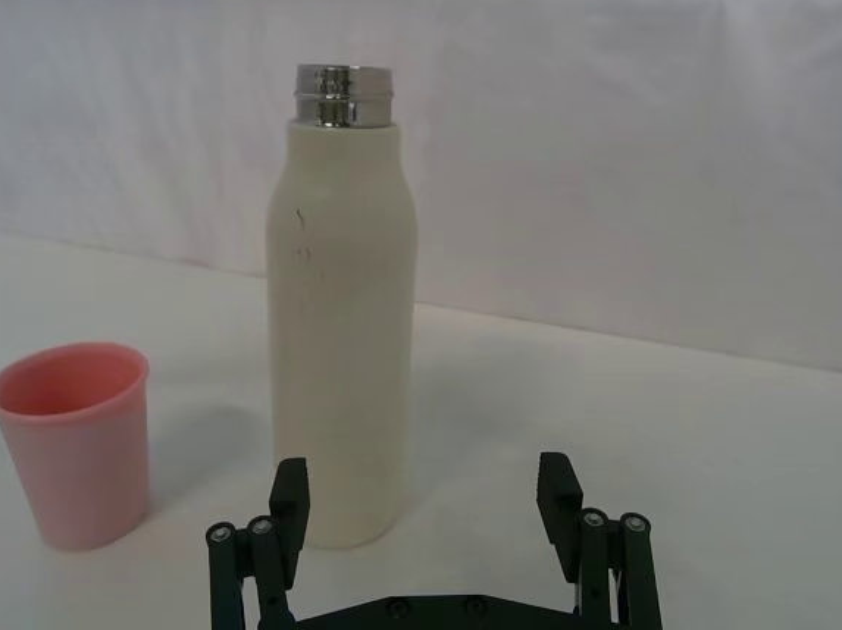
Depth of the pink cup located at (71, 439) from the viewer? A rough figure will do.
It's 25 centimetres away.
